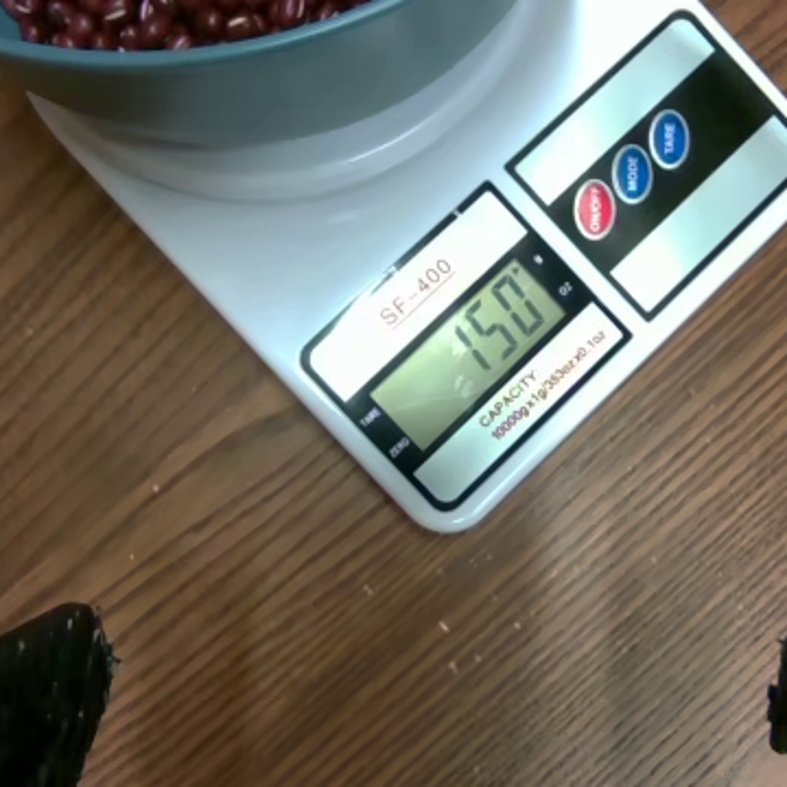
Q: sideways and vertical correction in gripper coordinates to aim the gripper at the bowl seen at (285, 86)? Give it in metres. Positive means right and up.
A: [-0.03, 0.07]
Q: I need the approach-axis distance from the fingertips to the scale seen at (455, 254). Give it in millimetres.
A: 108
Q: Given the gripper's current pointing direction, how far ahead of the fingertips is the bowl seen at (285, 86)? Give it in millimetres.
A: 60
